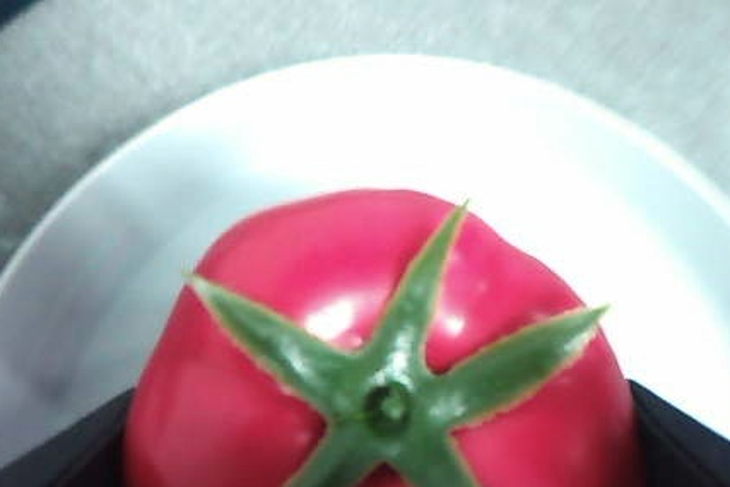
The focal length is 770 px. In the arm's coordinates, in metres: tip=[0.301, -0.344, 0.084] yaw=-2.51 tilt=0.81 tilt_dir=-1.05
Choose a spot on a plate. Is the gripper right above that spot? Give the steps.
Plate: at (712, 325)
Where the gripper would land: (391, 406)
Error right in the picture: about 0.083 m
Error up in the picture: about 0.031 m
Picture right, in the arm's axes = (cos(yaw), sin(yaw)) = (cos(-2.51), sin(-2.51)) = (-0.807, -0.590)
Picture up, in the arm's axes = (-sin(yaw), cos(yaw)) = (0.590, -0.807)
Move = error right * picture right + error up * picture up = 0.083 * (-0.807, -0.590) + 0.031 * (0.590, -0.807) = (-0.049, -0.074) m
New position = tip + move = (0.301, -0.344) + (-0.049, -0.074) = (0.252, -0.418) m
Distance to move = sqrt((-0.049)^2 + (-0.074)^2) = 0.089 m
Lined up (within 0.02 m)? 0.089 >= 0.02, so no
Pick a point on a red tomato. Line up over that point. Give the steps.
Red tomato: at (219, 436)
Where the gripper would land: (391, 406)
Error right in the picture: about -0.023 m
Error up in the picture: about -0.011 m
Picture right, in the arm's axes = (cos(yaw), sin(yaw)) = (cos(-2.51), sin(-2.51)) = (-0.807, -0.590)
Picture up, in the arm's axes = (-sin(yaw), cos(yaw)) = (0.590, -0.807)
Move = error right * picture right + error up * picture up = -0.023 * (-0.807, -0.590) + (-0.011) * (0.590, -0.807) = (0.012, 0.022) m
New position = tip + move = (0.301, -0.344) + (0.012, 0.022) = (0.313, -0.322) m
Distance to move = sqrt(0.012^2 + 0.022^2) = 0.025 m
Lined up to begin with (within 0.02 m)? 0.025 >= 0.02, so no
